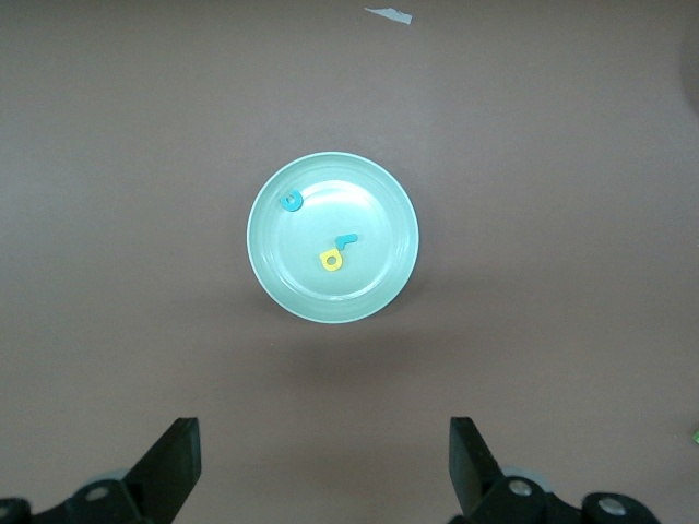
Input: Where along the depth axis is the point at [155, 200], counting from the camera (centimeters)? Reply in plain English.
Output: In camera coordinates, the point at [155, 200] has a depth of 50.8 cm.
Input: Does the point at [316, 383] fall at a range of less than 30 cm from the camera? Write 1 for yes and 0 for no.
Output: 0
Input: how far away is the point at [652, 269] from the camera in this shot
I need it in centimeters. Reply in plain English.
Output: The distance from the camera to the point at [652, 269] comes out to 51.2 cm.
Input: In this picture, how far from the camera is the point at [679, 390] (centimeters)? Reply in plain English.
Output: The z-distance from the camera to the point at [679, 390] is 53.2 cm.
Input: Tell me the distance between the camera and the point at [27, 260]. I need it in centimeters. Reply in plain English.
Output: The estimated depth of the point at [27, 260] from the camera is 52.0 cm.
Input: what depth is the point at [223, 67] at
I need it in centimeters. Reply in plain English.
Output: Seen from the camera, the point at [223, 67] lies at a depth of 48.7 cm.
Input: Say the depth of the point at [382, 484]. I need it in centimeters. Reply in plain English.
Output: Measured from the camera, the point at [382, 484] is 55.3 cm away.
